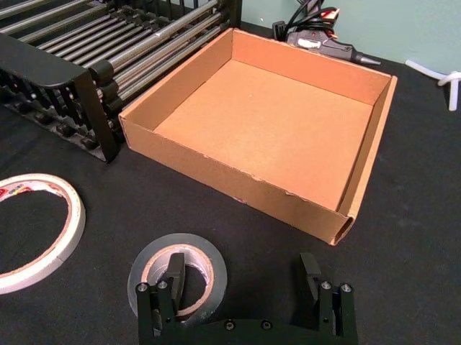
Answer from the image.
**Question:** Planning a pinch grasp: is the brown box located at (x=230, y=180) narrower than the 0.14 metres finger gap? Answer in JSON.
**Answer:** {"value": false}

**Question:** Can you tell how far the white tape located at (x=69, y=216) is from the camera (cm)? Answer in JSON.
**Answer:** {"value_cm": 20.5}

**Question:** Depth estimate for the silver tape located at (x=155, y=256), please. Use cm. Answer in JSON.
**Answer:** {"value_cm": 18.9}

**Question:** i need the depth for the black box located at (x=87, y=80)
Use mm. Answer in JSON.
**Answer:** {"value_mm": 195}

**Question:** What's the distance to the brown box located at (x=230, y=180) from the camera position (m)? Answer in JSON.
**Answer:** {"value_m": 0.220}

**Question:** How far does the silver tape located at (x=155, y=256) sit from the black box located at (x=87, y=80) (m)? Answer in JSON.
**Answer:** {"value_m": 0.130}

